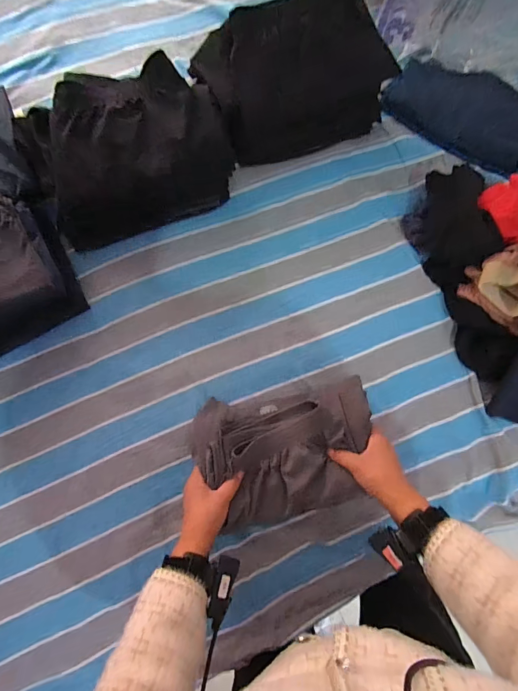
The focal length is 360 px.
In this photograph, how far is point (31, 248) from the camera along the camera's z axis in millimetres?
577

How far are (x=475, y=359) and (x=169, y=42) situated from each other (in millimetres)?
874

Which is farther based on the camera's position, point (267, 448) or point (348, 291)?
point (348, 291)

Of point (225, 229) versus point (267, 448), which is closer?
point (267, 448)

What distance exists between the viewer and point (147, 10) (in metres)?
0.765

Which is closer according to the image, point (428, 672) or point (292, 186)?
point (428, 672)

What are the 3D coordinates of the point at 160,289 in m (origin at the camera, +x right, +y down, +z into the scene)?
(-0.185, -0.104, 0.672)

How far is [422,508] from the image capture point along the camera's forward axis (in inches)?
17.80

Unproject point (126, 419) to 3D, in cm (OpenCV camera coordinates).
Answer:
(-23.4, 13.2, 63.6)

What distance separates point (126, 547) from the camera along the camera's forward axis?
1.898ft

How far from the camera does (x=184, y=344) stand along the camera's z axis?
25.51 inches

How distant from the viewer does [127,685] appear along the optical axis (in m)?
0.353

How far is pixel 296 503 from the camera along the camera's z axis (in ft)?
1.804

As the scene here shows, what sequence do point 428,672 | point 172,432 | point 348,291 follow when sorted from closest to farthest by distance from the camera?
point 428,672, point 172,432, point 348,291

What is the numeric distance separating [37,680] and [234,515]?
1.341ft

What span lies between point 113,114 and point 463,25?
2.276ft

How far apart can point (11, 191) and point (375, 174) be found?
0.648 m

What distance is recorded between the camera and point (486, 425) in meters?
0.611

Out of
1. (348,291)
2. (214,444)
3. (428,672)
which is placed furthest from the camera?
(348,291)

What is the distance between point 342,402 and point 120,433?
389 mm

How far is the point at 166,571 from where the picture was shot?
443 mm

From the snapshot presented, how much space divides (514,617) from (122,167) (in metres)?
0.766

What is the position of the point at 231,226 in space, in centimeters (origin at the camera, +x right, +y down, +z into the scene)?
(-5.2, -22.1, 66.8)
